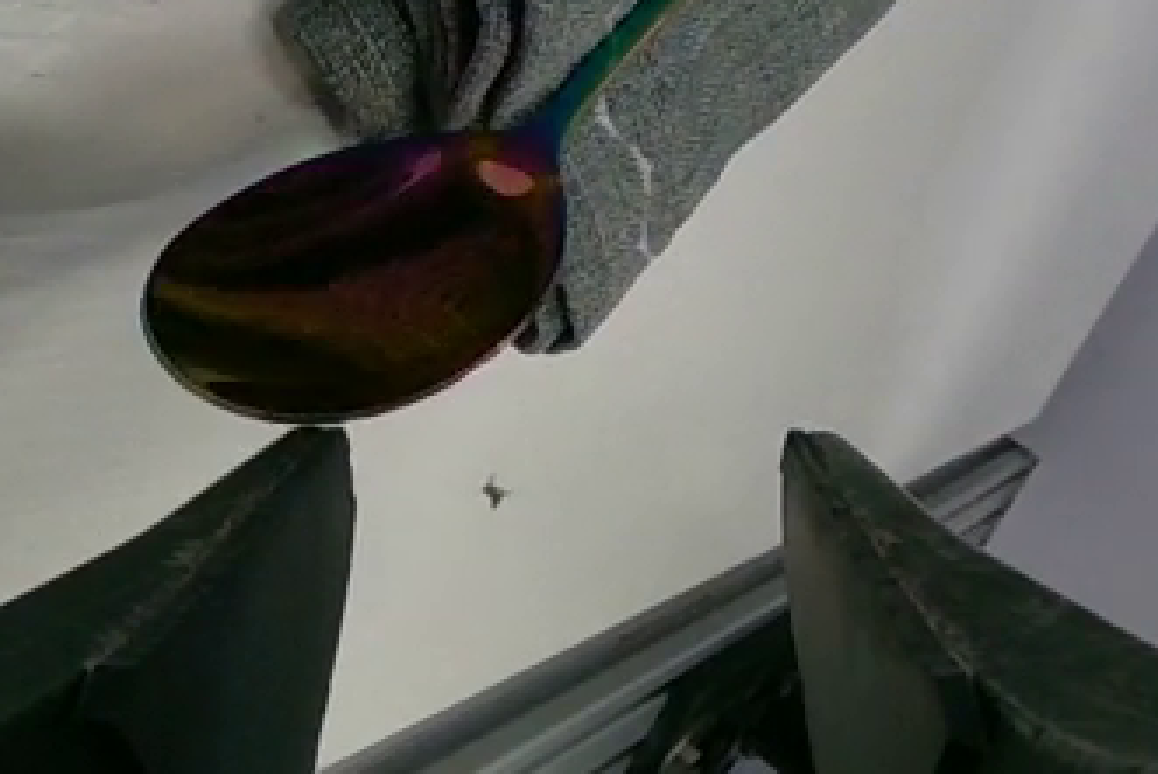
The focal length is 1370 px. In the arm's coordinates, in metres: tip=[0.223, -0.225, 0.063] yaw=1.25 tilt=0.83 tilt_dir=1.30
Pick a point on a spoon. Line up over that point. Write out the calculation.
Spoon: at (348, 285)
Where the gripper would land: (250, 211)
Offset right in the picture ≈ -0.007 m, ignoring height (the point only appears right of the landing spot because of the viewpoint)
Offset up in the picture ≈ 0.014 m, ignoring height (the point only appears below the landing spot because of the viewpoint)
Picture right, in the arm's axes = (cos(yaw), sin(yaw)) = (cos(1.25), sin(1.25)) = (0.315, 0.949)
Picture up, in the arm's axes = (-sin(yaw), cos(yaw)) = (-0.949, 0.315)
Move = offset right · picture right + offset up · picture up = -0.007 · (0.315, 0.949) + 0.014 · (-0.949, 0.315) = (-0.015, -0.002) m
New position = tip + move = (0.223, -0.225) + (-0.015, -0.002) = (0.208, -0.227) m
Distance to move = √((-0.015)² + (-0.002)²) = 0.015 m
Lined up already (within 0.02 m)? 0.015 < 0.02, so yes
